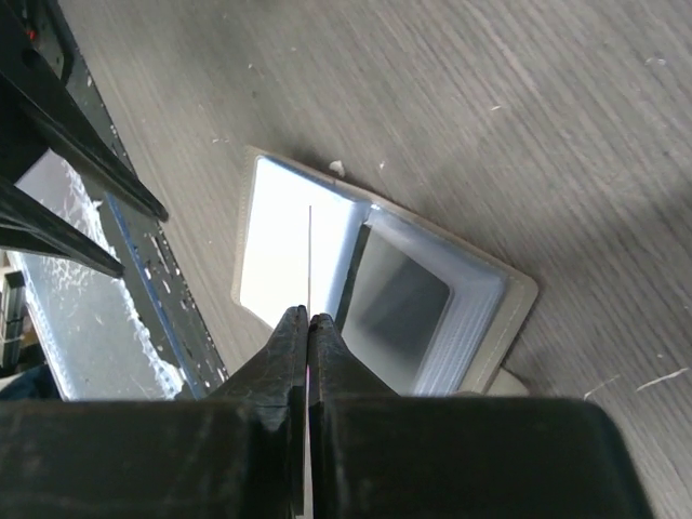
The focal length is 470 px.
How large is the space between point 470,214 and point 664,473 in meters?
0.110

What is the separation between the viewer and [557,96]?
157 millimetres

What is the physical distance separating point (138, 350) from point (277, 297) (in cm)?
27.1

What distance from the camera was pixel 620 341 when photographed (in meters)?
0.161

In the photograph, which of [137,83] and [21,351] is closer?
[137,83]

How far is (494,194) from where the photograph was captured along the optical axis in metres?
0.179

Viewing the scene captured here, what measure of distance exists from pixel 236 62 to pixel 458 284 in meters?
0.180

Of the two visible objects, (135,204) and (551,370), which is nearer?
(551,370)

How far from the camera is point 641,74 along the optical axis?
14.1cm

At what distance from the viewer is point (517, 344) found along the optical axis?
0.610ft

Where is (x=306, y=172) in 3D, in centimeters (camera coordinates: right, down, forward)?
(-2.0, -4.3, 23.0)

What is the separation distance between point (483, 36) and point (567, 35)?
2.8cm

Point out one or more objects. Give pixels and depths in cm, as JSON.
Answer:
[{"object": "card", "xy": [309, 254], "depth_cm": 23.6}, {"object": "holder", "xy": [504, 314], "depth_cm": 18.6}]

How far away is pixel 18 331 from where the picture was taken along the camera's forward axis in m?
0.881

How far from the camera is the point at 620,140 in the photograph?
0.486ft

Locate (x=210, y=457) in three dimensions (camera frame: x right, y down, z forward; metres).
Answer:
(-0.009, 0.014, 0.032)

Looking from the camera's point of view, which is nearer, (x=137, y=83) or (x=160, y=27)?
(x=160, y=27)

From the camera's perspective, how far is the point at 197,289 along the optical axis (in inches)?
13.95
